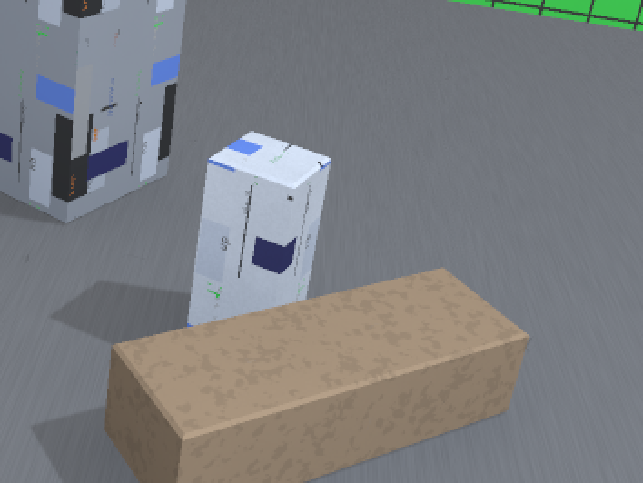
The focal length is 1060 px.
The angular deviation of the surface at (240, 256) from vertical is 0°.
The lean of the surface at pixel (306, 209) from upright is 0°.
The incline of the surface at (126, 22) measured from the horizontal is 90°.
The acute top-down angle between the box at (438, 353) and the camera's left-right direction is 34°.
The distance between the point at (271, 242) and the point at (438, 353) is 5 centimeters.
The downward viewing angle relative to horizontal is 29°.
